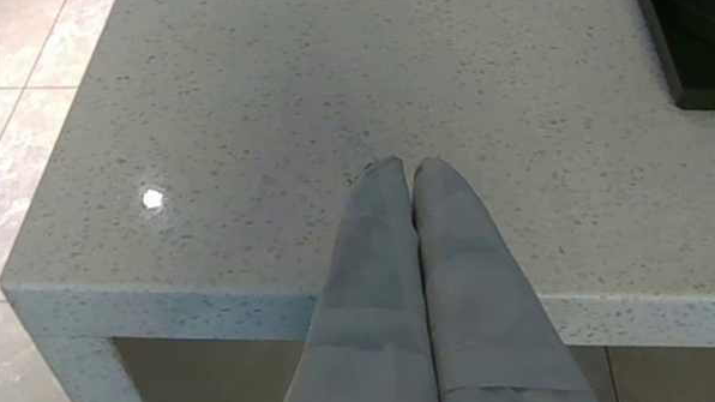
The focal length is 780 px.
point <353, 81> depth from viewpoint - 0.447 m
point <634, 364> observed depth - 1.307 m
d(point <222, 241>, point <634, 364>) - 1.110 m
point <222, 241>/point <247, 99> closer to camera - point <222, 241>
